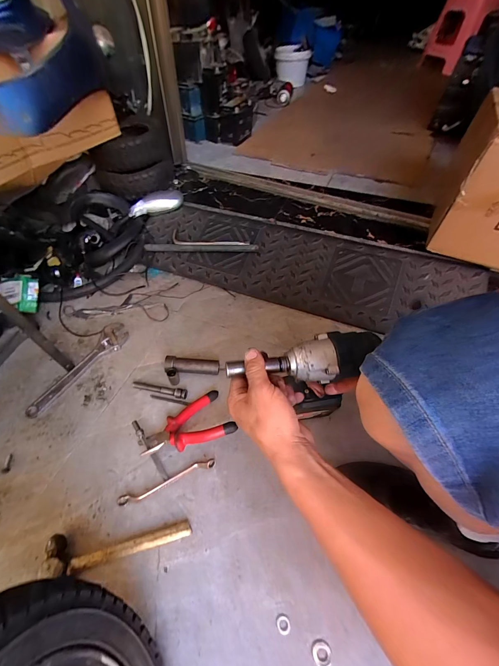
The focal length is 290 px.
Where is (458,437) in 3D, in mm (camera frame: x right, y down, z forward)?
(115, 60, 168)

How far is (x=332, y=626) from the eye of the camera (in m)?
0.412

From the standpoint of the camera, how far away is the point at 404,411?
0.180 m

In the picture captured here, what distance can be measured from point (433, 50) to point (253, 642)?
304.2 cm

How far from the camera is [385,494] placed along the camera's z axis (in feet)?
1.594

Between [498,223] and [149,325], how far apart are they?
85.9cm

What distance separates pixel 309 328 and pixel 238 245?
33.5 cm

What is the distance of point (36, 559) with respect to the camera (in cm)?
43.7

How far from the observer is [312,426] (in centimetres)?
59.2

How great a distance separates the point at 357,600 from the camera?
0.685 feet

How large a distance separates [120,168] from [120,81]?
0.278m

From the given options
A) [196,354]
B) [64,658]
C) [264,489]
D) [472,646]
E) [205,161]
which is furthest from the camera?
[205,161]

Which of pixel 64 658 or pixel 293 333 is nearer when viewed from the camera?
pixel 64 658

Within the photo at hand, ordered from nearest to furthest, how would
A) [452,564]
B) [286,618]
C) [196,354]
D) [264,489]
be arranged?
[452,564] → [286,618] → [264,489] → [196,354]

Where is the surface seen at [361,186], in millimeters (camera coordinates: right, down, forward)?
(380, -507, 1069)

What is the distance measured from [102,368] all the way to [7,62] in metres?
0.706

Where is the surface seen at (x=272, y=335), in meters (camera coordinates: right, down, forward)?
(0.053, 0.011, 0.747)

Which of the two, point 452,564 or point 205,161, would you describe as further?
point 205,161

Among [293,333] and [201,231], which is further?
[201,231]

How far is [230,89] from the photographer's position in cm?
130.0

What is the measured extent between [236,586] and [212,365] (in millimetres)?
396

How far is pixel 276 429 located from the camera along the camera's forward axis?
30.0 centimetres

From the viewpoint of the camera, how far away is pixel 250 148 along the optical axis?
1405 millimetres
